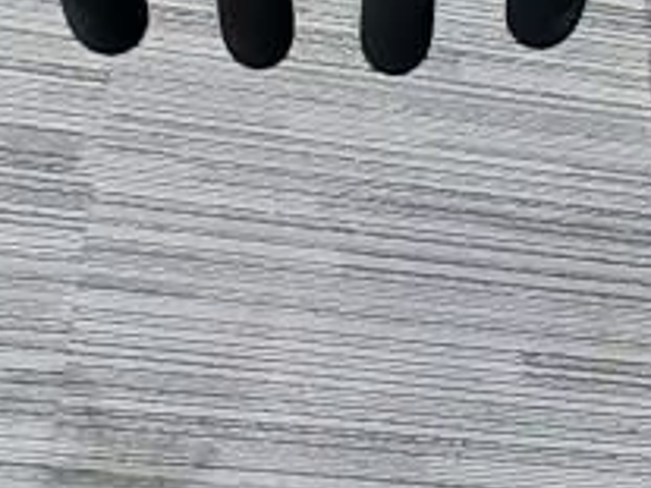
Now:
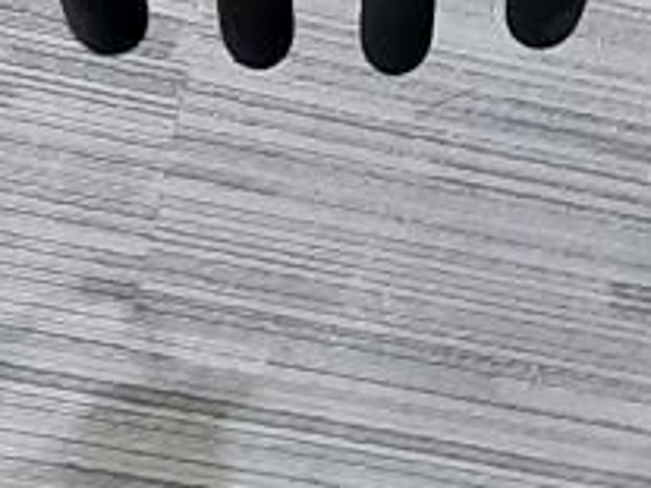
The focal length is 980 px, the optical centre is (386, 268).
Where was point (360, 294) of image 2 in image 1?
[282, 387]
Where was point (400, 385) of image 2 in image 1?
[331, 475]
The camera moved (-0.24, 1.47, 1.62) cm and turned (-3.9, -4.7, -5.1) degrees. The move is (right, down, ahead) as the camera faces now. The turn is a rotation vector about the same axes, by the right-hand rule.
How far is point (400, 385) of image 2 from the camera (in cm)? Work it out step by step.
In image 1: (331, 475)
Lens distortion: small
Without the rotation = (331, 475) rotated by (3.9, 4.7, 5.1) degrees = (397, 404)
Shift in y = 404 - 385 = 19 px
Pixels from centre = 404 - 268 = 136 px
Depth = (focal length × move down - pixels from centre × move ahead) / shift = (980 × 1.47 - 136 × 1.62) / 19 = (1440.6 - 220.32) / 19 = 1220.28 / 19 = 64.2 cm
